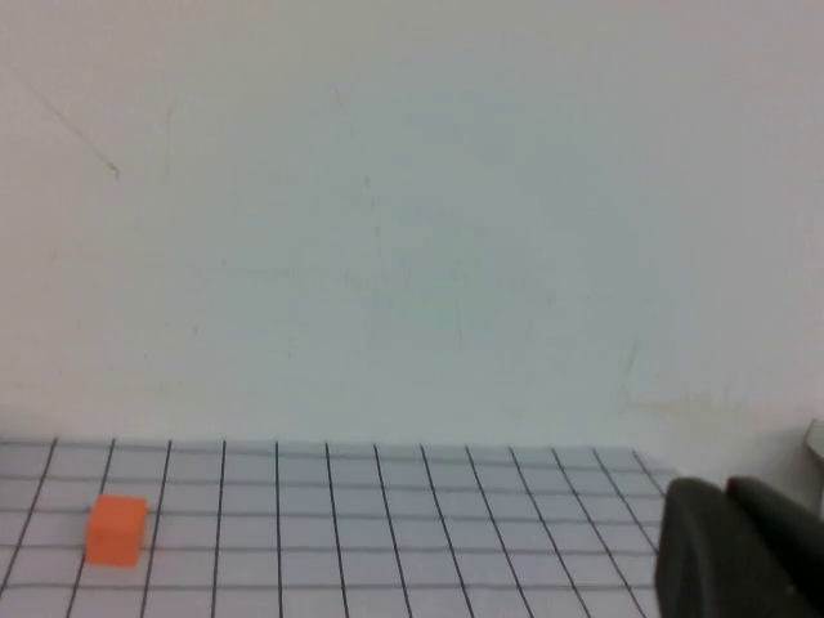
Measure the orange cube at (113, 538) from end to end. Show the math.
Actual size ≈ 4.8 cm
Edges: (111, 564), (119, 496)
Size in pixels = sqrt((119 - 111)^2 + (564 - 496)^2) = 68 px
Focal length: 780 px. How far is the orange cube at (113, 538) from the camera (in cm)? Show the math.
Distance = focal length * actual size / size in pixels = 780 * 4.8 / 68 = 55.1 cm
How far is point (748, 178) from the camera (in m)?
0.68
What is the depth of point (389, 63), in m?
0.57
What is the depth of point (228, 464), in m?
0.69
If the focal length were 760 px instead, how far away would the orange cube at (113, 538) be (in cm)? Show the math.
Distance = focal length * actual size / size in pixels = 760 * 4.8 / 68 = 53.6 cm
